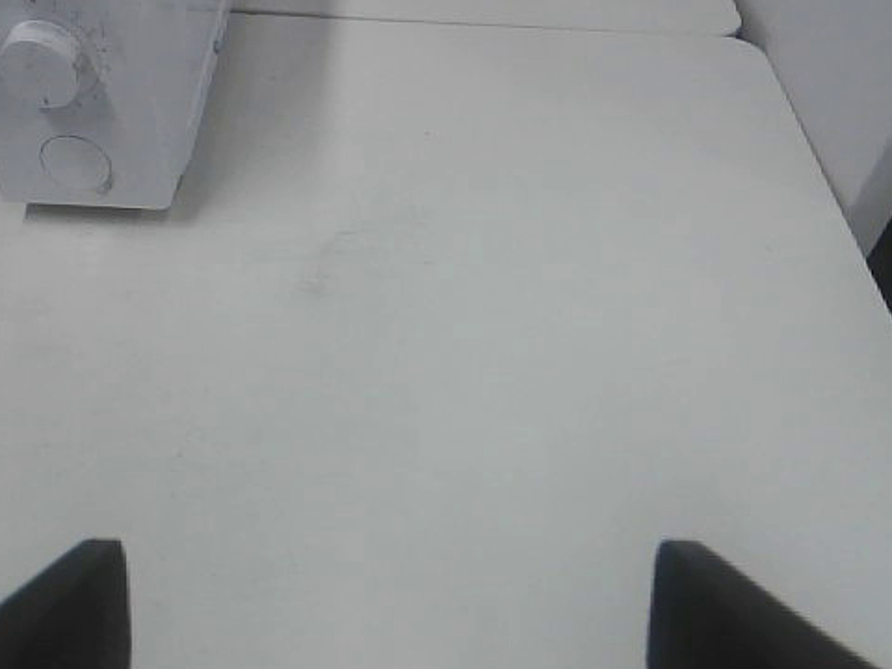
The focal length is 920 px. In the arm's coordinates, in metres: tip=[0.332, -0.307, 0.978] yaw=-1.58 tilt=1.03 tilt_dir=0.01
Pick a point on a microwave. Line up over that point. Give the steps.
Microwave: at (78, 64)
Going straight down, the gripper lands: below the image
Offset right in the image: about -0.144 m
Offset up in the image: about 0.331 m
Image right, in the arm's axes = (cos(yaw), sin(yaw)) = (cos(-1.58), sin(-1.58)) = (-0.009, -1.000)
Image up, in the arm's axes = (-sin(yaw), cos(yaw)) = (1.000, -0.009)
Move = offset right * image right + offset up * image up = -0.144 * (-0.009, -1.000) + 0.331 * (1.000, -0.009) = (0.332, 0.141) m
Goal = tip + move = (0.332, -0.307) + (0.332, 0.141) = (0.664, -0.166) m
Length of the move = sqrt(0.332^2 + 0.141^2) = 0.361 m
Lined up already (within 0.02 m)? 0.361 >= 0.02, so no
